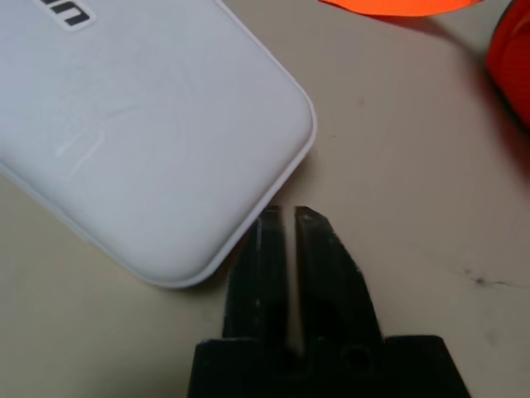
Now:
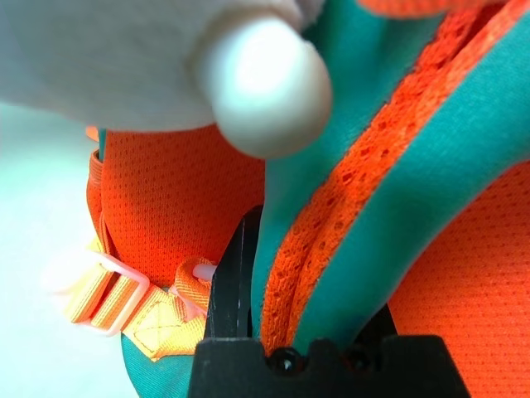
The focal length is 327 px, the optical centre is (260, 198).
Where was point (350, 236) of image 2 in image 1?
moved
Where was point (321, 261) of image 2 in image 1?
moved
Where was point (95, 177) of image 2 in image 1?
out of view
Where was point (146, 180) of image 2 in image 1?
out of view
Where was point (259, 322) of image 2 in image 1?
moved
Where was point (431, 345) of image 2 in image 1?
on the gripper
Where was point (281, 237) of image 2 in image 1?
moved
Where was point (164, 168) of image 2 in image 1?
out of view
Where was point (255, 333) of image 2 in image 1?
moved
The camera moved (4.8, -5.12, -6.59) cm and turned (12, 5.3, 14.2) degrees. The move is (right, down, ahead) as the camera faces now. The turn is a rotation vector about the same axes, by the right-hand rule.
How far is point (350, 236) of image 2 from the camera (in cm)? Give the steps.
Match in image 1: it moved, so can't triangulate
Estimated depth ≈ 6.3 cm
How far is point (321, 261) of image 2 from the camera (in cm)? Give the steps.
Match in image 1: it moved, so can't triangulate
Estimated depth ≈ 6.7 cm
